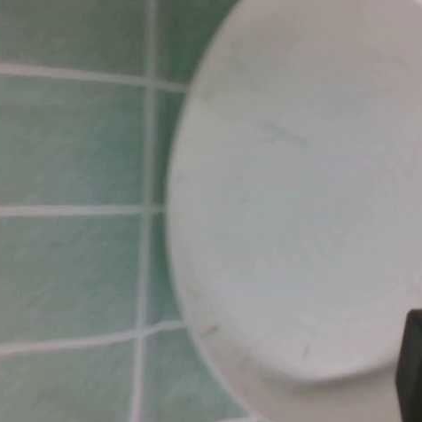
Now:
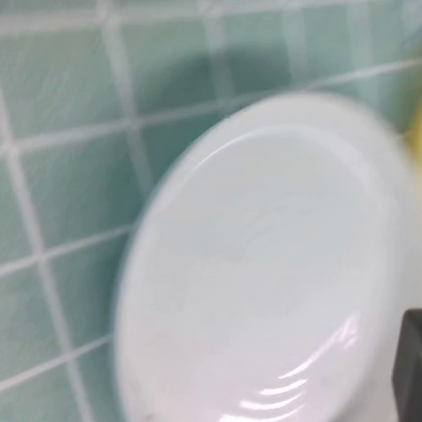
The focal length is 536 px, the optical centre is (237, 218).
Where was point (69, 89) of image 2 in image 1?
out of view
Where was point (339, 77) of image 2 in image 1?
out of view
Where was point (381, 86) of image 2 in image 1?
out of view
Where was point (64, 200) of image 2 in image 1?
out of view
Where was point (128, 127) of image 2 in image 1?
out of view
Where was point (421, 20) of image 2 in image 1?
out of view
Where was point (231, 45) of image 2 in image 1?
out of view
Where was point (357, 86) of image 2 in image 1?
out of view
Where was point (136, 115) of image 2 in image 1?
out of view
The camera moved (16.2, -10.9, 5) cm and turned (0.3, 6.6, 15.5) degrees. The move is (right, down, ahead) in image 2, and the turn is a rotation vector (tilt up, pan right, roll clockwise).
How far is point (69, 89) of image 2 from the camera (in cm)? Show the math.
Same point in image 1: out of view, so can't triangulate
Depth ≈ 21.6 cm
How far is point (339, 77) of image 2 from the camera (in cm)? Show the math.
Same point in image 1: out of view, so can't triangulate
Depth ≈ 29.7 cm
